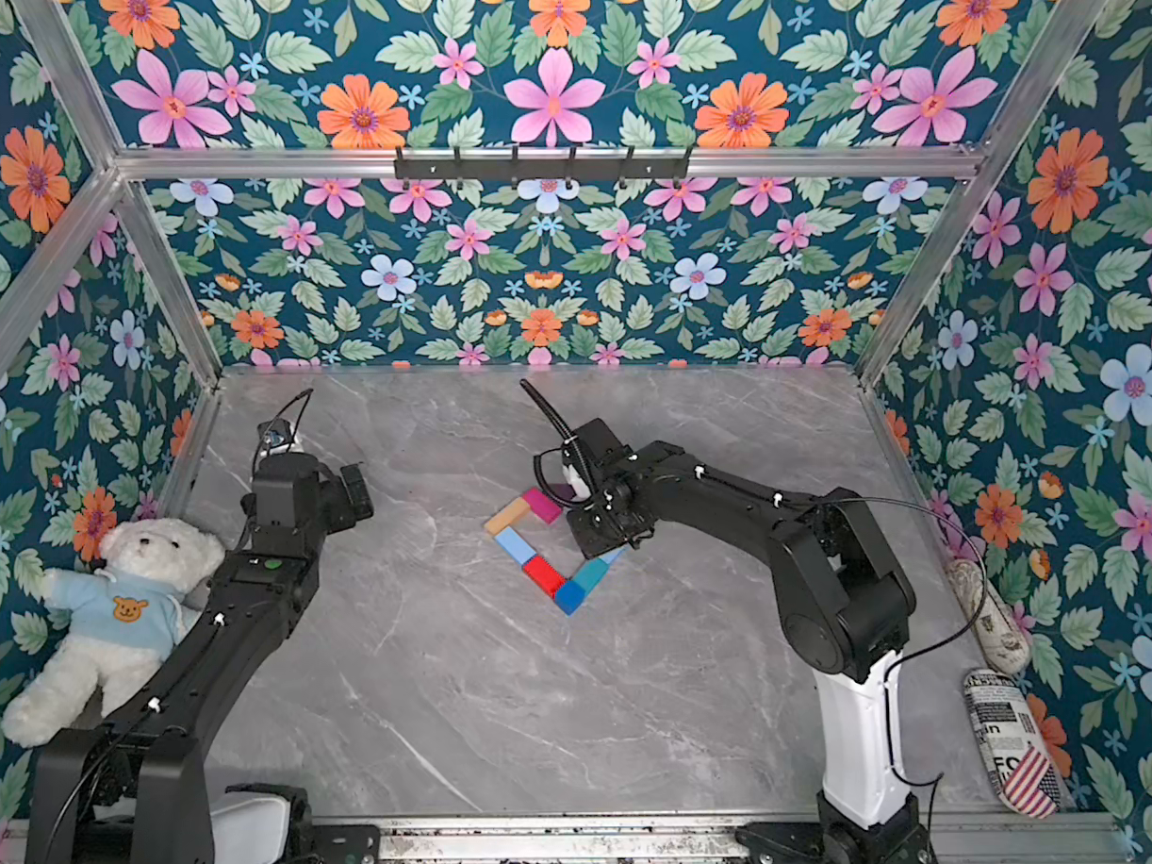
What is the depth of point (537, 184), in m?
0.991
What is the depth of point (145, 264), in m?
1.055
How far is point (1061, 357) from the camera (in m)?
0.846
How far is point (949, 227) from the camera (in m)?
1.012
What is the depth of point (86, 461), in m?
0.937
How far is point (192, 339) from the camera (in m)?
1.187
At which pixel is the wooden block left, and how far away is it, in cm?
(518, 508), 103.0 cm
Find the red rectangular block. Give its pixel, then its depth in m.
(541, 573), 0.979 m
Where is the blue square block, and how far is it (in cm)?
(569, 594), 94.6 cm
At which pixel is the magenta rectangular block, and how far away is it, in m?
(539, 503), 1.029 m
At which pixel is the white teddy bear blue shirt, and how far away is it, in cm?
(119, 612), 84.9 cm
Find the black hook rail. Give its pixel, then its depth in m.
(411, 161), 0.935 m
